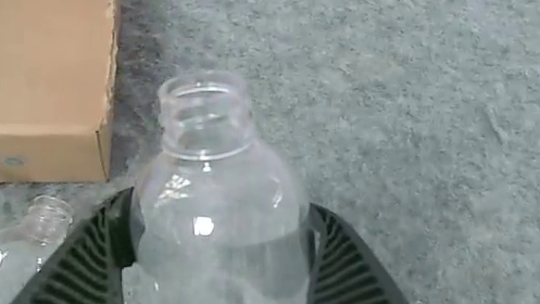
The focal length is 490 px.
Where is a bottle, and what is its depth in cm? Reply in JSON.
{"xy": [224, 241], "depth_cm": 11.5}
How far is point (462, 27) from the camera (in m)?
0.332
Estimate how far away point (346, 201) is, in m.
0.261
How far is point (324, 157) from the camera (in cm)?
27.2
